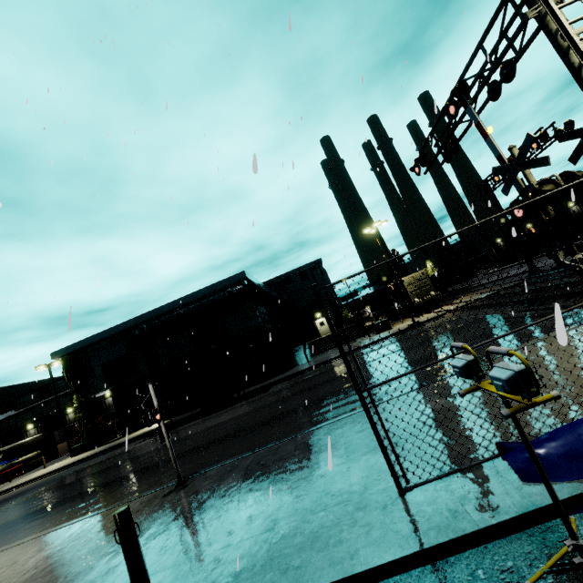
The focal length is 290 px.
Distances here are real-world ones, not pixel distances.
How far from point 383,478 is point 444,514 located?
125cm

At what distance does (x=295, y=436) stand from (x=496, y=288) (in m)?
24.9

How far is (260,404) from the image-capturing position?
57.2 feet

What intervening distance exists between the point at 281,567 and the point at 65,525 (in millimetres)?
8868

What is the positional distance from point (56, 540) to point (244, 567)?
289 inches

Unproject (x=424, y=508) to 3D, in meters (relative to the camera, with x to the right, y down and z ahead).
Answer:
(1.60, 2.63, 3.53)

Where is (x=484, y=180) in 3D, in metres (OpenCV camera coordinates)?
(16.17, -9.29, 24.47)

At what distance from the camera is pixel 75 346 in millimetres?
29906

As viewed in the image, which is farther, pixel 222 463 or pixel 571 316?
pixel 571 316

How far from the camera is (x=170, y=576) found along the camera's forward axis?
422 cm

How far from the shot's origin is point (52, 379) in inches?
1206

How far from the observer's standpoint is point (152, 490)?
8.39 meters

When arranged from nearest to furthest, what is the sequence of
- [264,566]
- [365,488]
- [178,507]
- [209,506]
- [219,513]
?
[264,566]
[365,488]
[219,513]
[209,506]
[178,507]

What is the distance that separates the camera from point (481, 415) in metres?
5.14

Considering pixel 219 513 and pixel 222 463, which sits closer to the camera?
pixel 219 513

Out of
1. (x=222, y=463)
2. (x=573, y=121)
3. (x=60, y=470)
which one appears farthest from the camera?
(x=60, y=470)

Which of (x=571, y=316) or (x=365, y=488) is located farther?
(x=571, y=316)

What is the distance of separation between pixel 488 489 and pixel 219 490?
17.8ft

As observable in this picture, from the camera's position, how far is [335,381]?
14969 mm

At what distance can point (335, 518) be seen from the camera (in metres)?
4.00

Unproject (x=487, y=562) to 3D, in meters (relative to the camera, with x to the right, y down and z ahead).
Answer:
(1.85, 2.55, 2.75)

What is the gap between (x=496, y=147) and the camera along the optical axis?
8.77 meters

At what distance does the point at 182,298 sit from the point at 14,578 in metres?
24.1
